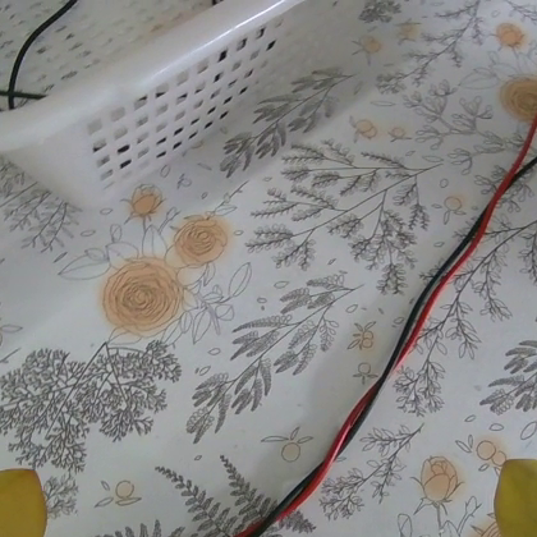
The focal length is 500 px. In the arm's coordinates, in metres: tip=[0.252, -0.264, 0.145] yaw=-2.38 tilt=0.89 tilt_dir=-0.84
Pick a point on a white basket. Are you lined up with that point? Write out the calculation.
White basket: at (148, 73)
Spot straight below the gripper: (259, 518)
Error right in the image ≈ -0.038 m
Error up in the image ≈ 0.131 m
Image right, in the arm's axes = (cos(yaw), sin(yaw)) = (cos(-2.38), sin(-2.38)) = (-0.724, -0.690)
Image up, in the arm's axes = (-sin(yaw), cos(yaw)) = (0.690, -0.724)
Move = error right * image right + error up * image up = -0.038 * (-0.724, -0.690) + 0.131 * (0.690, -0.724) = (0.118, -0.069) m
Target = tip + move = (0.252, -0.264) + (0.118, -0.069) = (0.370, -0.333) m
Length of the move = sqrt(0.118^2 + (-0.069)^2) = 0.137 m
Lined up (within 0.02 m)? 0.137 >= 0.02, so no
